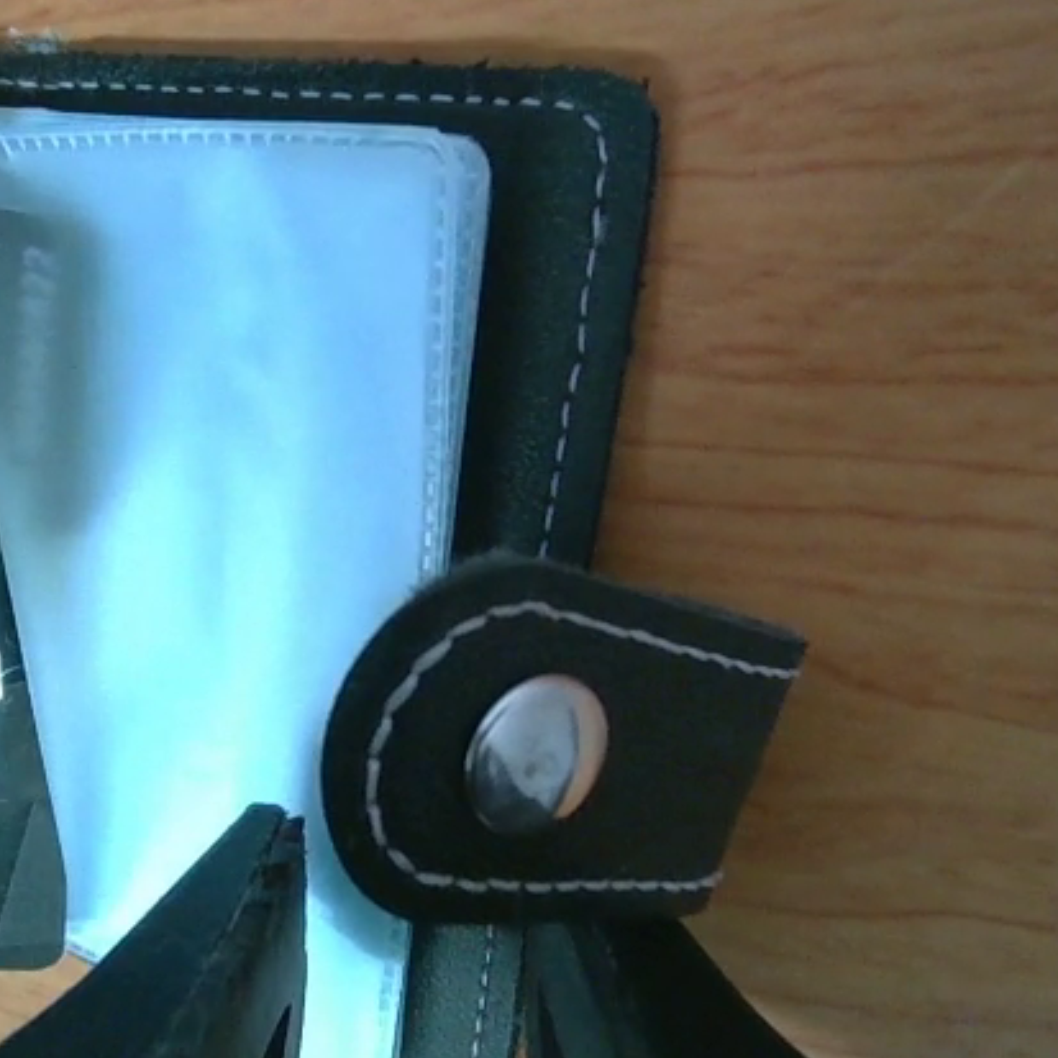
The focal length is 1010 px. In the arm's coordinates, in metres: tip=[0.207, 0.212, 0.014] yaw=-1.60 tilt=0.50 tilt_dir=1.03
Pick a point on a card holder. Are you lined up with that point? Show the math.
Card holder: pixel (564, 137)
Going straight down, the gripper lands at: (453, 823)
Gap right in the picture ≈ 0.011 m
Gap up in the picture ≈ 0.064 m
Picture right, in the arm's axes = (cos(yaw), sin(yaw)) = (cos(-1.60), sin(-1.60)) = (-0.029, -1.000)
Picture up, in the arm's axes = (-sin(yaw), cos(yaw)) = (1.000, -0.029)
Move = gap right × picture right + gap up × picture up = 0.011 × (-0.029, -1.000) + 0.064 × (1.000, -0.029) = (0.064, -0.013) m
Goal = tip + move = (0.207, 0.212) + (0.064, -0.013) = (0.271, 0.199) m
Length of the move = √(0.064² + (-0.013)²) = 0.065 m
Lined up (within 0.02 m)? 0.065 ≥ 0.02, so no
